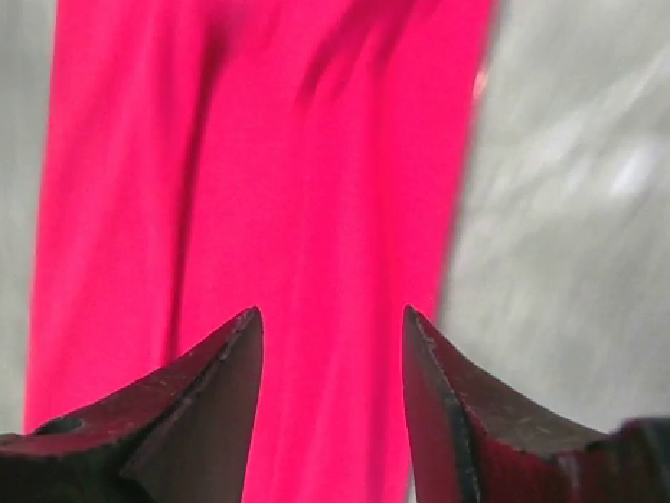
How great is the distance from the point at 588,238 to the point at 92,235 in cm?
25.5

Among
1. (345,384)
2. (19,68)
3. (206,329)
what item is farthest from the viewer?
(19,68)

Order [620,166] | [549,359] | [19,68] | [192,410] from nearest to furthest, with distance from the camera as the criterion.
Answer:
[192,410], [620,166], [549,359], [19,68]

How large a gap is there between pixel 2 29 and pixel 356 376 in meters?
0.286

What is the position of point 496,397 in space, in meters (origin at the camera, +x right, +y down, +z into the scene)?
(0.025, 0.023, 0.087)

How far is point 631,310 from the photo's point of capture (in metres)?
0.232

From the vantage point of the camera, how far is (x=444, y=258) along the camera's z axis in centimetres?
25.6

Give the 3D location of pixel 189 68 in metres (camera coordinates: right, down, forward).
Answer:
(-0.070, -0.088, 0.275)

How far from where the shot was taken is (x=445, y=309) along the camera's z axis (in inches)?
10.25

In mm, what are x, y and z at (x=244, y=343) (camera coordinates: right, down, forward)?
(-20, 20, 124)

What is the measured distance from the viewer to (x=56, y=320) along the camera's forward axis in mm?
337

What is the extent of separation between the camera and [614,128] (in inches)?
8.87

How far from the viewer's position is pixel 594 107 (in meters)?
0.227

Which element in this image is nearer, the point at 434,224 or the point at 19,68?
the point at 434,224

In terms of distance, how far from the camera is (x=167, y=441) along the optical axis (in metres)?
0.076

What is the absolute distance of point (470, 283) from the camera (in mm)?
255

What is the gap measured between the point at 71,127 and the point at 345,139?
158 millimetres

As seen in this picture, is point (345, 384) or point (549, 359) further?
point (345, 384)

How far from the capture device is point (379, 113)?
0.817 feet

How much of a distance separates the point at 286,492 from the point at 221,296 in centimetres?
10.7

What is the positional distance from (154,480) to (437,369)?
0.050 m

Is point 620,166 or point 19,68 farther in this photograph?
point 19,68

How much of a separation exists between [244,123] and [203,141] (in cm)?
2.4
